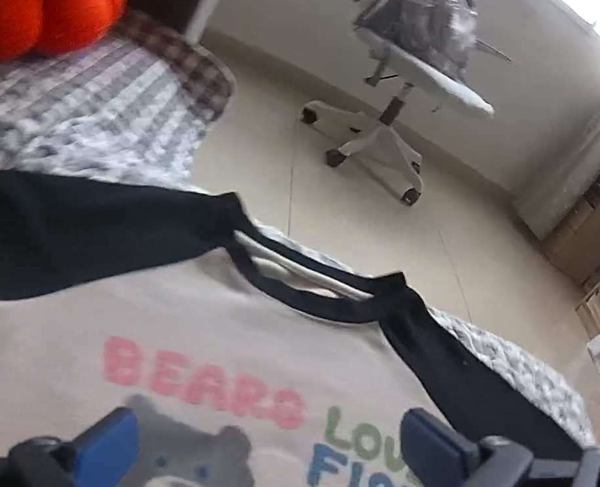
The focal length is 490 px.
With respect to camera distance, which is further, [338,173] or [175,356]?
[338,173]

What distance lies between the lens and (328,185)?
1506mm

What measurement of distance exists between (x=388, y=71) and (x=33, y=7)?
4.649 ft

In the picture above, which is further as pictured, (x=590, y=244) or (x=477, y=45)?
(x=590, y=244)

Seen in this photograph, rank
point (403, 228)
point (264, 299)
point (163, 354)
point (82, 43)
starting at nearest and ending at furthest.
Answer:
point (163, 354) → point (264, 299) → point (82, 43) → point (403, 228)

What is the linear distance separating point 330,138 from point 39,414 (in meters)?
1.724

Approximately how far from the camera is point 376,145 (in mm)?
1813

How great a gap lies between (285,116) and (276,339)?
62.86 inches

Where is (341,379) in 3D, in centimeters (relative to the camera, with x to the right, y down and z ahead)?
(2.6, 8.1, 28.7)

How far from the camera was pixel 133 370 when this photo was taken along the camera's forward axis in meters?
0.218

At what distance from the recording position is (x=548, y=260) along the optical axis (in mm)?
2209

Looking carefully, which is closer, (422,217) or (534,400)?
(534,400)

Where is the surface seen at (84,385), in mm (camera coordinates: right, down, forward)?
(-95, 61, 196)

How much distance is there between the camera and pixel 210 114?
67.6 cm

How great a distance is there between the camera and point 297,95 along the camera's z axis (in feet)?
6.744

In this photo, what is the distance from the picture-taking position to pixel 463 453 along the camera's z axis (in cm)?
9.7

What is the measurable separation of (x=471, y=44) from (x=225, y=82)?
4.038 ft

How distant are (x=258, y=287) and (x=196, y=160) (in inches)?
39.03

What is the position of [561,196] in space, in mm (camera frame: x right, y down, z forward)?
(1251, -256, 2133)

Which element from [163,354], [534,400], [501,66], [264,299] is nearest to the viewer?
[163,354]

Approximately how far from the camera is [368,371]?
30.5 cm

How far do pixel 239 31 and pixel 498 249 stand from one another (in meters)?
1.415

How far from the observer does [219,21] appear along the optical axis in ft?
6.486
